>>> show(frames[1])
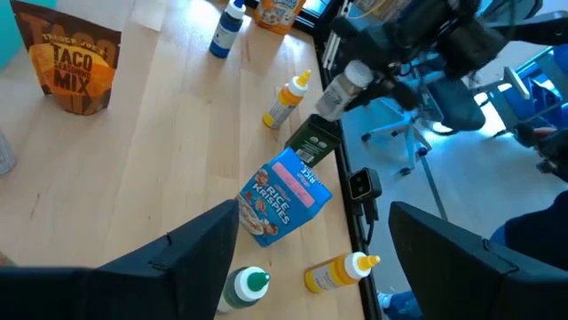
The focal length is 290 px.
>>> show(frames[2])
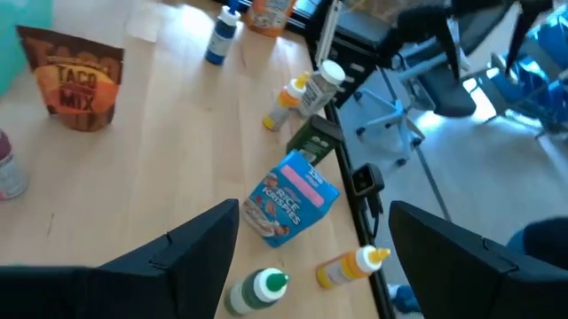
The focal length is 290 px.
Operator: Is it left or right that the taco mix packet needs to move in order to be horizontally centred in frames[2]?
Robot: right
